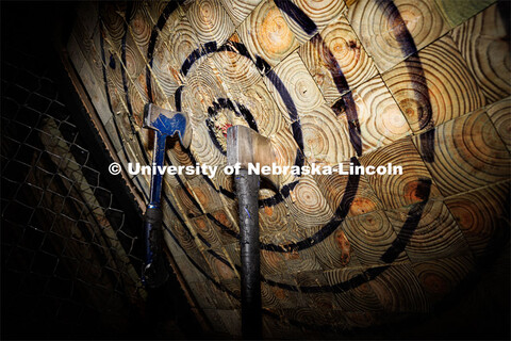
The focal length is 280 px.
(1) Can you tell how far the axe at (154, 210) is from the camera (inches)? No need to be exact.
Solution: 21 in.
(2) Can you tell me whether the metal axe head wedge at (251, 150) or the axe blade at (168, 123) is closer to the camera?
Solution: The metal axe head wedge.
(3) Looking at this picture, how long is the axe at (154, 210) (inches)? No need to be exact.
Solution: 13 in.
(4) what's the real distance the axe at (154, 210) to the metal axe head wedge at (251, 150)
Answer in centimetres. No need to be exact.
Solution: 23 cm.
